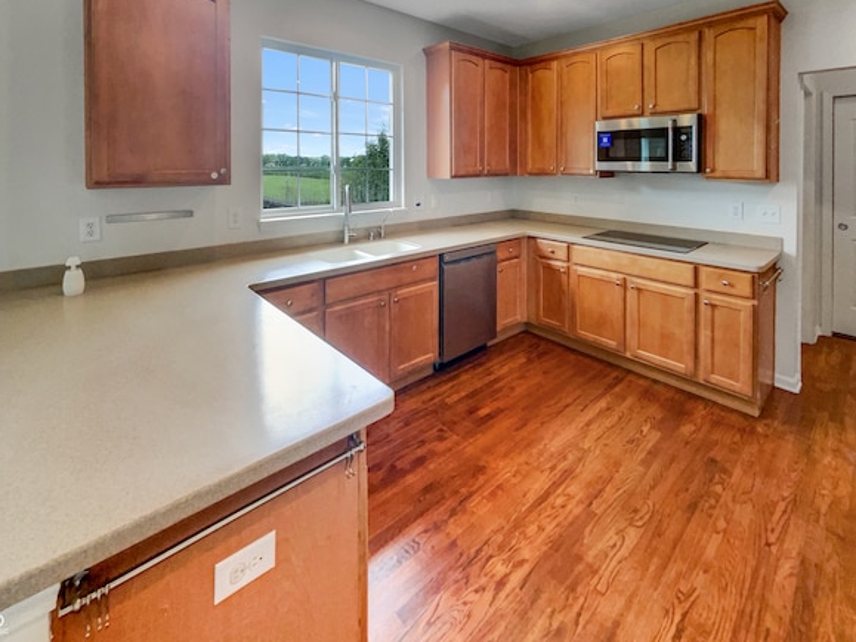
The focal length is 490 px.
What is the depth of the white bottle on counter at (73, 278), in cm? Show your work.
Edge pixels: (73, 256), (73, 296)
Actual size ≈ 16.9 cm
Apparent size = 296 - 256 = 40 px
Depth = focal length · actual size / apparent size = 490 · 16.9 / 40 = 207.0 cm
